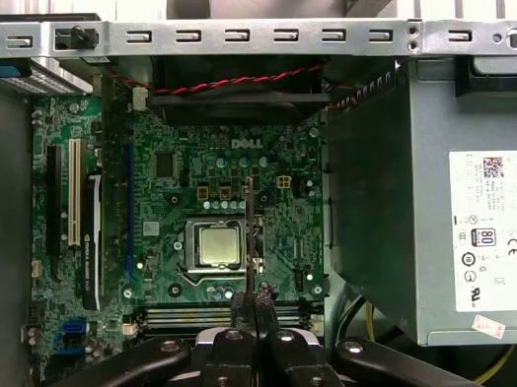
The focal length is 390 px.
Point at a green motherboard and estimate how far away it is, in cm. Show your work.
Location: (140, 224)
Edges: (33, 230), (323, 222)
Span in pixels = √((323 − 33)² + (230 − 222)²) = 290 px
Real span ≈ 24.3 cm
Depth = focal length × real span / span in pixels = 390 × 24.3 / 290 = 32.7 cm
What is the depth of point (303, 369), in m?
0.098
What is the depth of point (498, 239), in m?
0.189
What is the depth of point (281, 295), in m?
0.326
